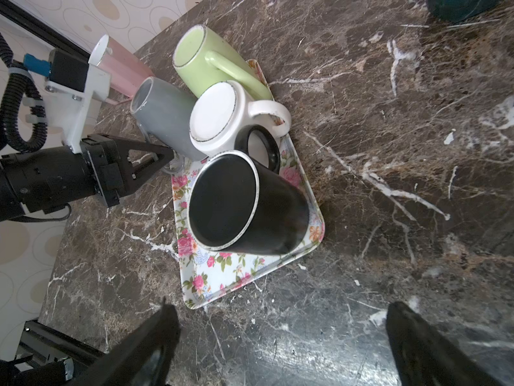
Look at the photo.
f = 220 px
With respect to the gripper, is the mug at (162,113) located on the left or on the right? Answer: left
In the direction the gripper is pointing, how far off is the floral tray at (230,270)? (in millimeters) A rough figure will do. Don't use digits. Answer: one hundred forty-one millimetres
Sideways, where's the floral tray at (230,270) compared to the fingertips? (in millimeters) A rough figure will do. Don't use digits. Answer: left sixty-six millimetres
Need depth of the mug at (162,113) from the camera. (in millimeters) A rough figure will do. Don't use digits. Answer: two hundred seventy-seven millimetres
